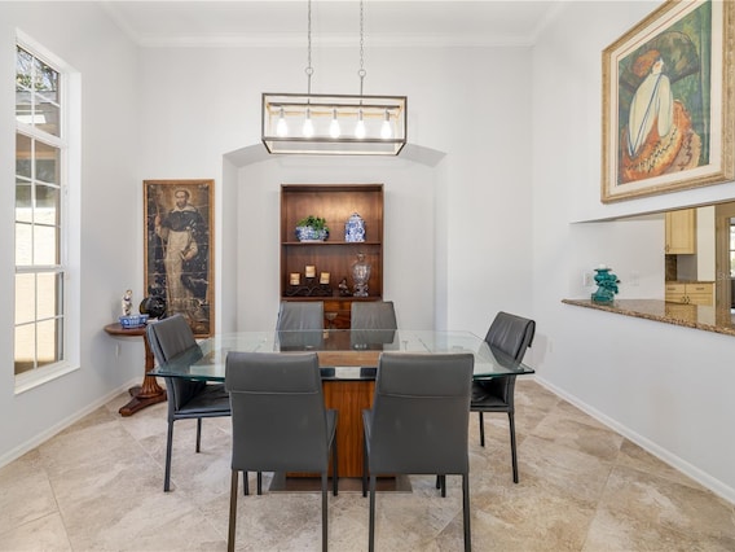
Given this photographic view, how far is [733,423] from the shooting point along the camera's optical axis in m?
2.24

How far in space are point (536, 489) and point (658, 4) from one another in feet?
10.6

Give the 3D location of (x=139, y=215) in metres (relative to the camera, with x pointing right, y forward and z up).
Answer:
(-2.37, 4.00, 0.62)

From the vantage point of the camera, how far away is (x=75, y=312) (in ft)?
10.3

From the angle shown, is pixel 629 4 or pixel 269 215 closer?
pixel 629 4

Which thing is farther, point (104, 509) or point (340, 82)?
point (340, 82)

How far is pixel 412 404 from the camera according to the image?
165 centimetres

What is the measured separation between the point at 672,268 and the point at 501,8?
13.8 feet

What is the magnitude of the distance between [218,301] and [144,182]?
4.70ft

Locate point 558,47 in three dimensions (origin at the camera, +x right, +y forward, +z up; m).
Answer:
(1.80, 3.86, 2.17)

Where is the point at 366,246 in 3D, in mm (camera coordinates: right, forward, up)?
(-17, 4704, 344)

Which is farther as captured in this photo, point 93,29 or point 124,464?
point 93,29

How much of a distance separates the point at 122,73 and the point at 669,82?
4510 mm

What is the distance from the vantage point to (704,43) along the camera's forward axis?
95.8 inches

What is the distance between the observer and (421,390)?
5.32 ft

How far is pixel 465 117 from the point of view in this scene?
14.0 ft

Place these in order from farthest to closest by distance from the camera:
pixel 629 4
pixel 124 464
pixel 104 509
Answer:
pixel 629 4, pixel 124 464, pixel 104 509

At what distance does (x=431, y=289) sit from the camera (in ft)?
15.8

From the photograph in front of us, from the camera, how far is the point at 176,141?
4039 mm

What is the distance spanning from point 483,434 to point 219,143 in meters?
3.66

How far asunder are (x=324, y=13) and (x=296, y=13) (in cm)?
26

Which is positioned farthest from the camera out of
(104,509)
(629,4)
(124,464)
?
(629,4)

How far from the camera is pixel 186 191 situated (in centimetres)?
403
